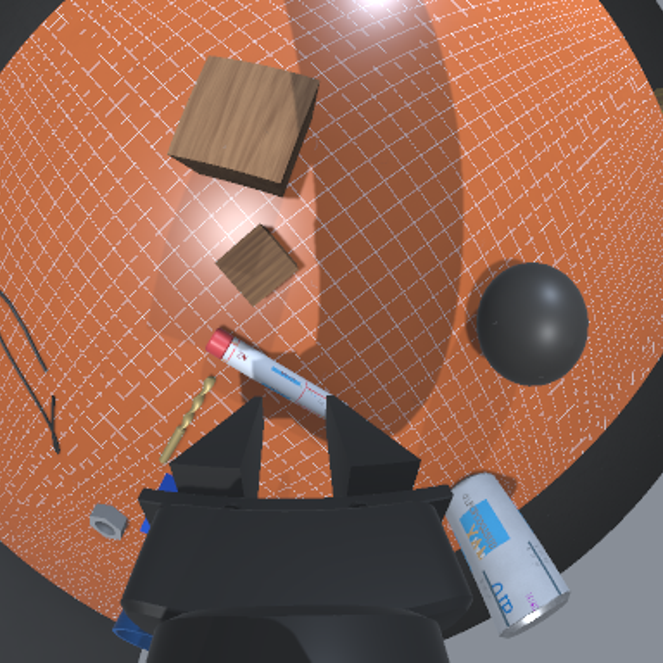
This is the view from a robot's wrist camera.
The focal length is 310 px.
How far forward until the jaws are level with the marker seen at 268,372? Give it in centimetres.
I'd say 2.4 cm.
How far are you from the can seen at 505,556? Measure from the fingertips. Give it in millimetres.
The can seen at 505,556 is 173 mm away.
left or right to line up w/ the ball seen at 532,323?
Right for the ball seen at 532,323.
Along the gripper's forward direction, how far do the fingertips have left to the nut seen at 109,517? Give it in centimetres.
Still 2.4 cm.
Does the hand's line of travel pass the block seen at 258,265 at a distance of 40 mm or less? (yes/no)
no
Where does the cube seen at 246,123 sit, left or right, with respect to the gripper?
The cube seen at 246,123? left.
